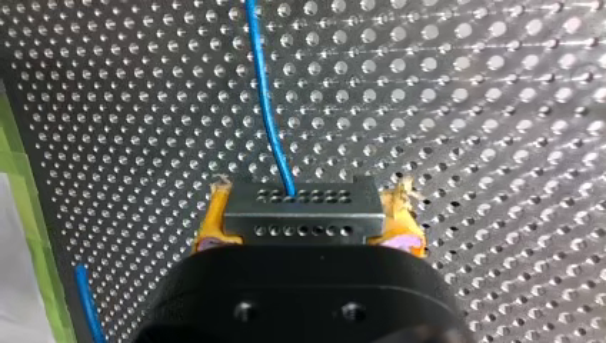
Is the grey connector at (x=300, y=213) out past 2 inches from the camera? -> Yes
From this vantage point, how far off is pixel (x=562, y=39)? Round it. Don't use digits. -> Ten inches
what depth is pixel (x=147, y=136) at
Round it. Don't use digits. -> Fifteen inches
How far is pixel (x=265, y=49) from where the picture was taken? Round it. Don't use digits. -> Thirteen inches
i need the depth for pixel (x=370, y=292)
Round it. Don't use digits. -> Three inches
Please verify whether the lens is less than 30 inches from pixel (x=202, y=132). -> Yes
